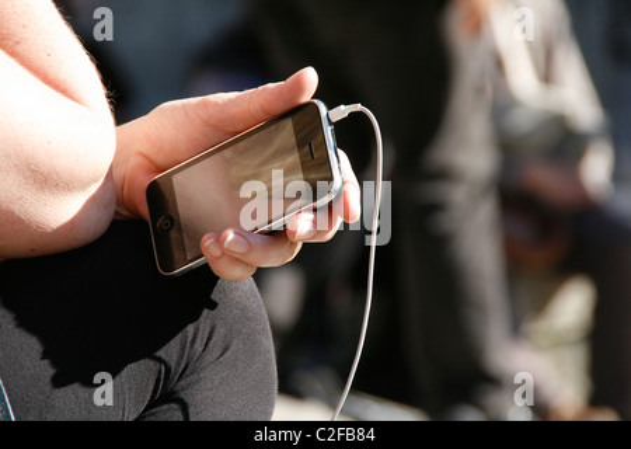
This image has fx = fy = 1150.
breadth of the smartphone: 5.4 cm
true length of the smartphone: 11.3 cm
